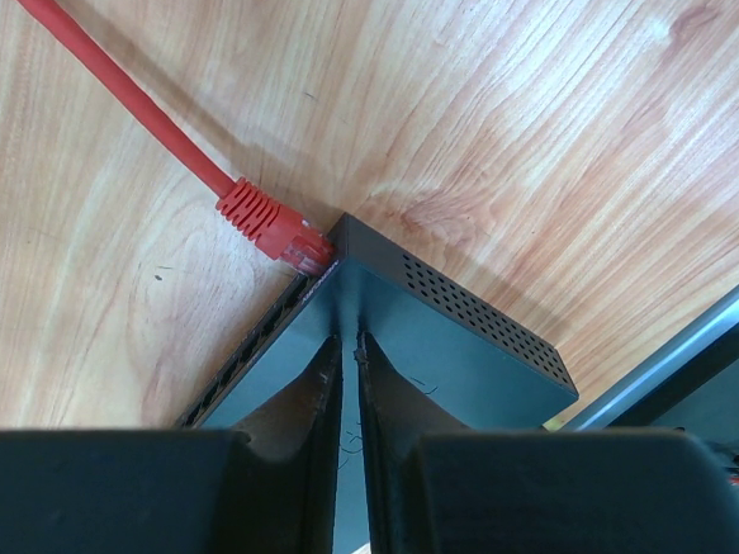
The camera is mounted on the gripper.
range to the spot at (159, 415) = 8.0 inches
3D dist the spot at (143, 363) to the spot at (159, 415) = 1.2 inches
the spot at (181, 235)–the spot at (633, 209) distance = 5.6 inches
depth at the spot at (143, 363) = 7.3 inches
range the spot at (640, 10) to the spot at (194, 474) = 5.7 inches
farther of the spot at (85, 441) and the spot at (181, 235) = the spot at (181, 235)
